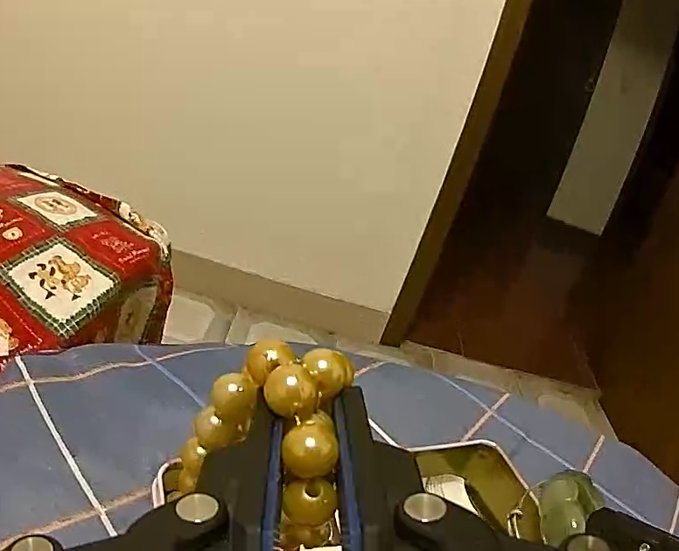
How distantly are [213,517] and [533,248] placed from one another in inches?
122.87

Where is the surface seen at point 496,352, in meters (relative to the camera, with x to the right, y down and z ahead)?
(0.533, 0.262, 1.758)

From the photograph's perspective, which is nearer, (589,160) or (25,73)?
(25,73)

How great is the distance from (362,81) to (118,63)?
0.635 meters

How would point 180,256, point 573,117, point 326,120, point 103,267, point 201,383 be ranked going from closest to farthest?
point 201,383, point 103,267, point 326,120, point 180,256, point 573,117

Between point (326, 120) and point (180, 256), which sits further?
point (180, 256)

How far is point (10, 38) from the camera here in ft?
3.896

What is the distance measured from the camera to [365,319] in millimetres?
1573

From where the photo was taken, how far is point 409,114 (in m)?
1.301

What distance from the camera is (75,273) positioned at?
410 mm

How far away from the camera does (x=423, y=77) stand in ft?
4.121

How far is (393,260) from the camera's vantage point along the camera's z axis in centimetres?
148.9

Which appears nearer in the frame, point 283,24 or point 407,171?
point 283,24

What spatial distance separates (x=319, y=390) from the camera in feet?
0.375

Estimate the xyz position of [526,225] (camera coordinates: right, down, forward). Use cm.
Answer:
(115.0, -30.3, 316.3)

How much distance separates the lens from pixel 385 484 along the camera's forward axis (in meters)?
0.087

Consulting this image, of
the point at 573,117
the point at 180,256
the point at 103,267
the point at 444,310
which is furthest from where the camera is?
the point at 573,117

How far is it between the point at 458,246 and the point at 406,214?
1188 mm

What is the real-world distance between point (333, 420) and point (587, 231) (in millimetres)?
3476

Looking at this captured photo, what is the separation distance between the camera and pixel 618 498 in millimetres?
339

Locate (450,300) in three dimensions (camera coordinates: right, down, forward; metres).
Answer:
(0.418, 0.095, 2.002)

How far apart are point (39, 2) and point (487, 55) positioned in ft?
3.910

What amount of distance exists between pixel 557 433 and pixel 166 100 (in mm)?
1228
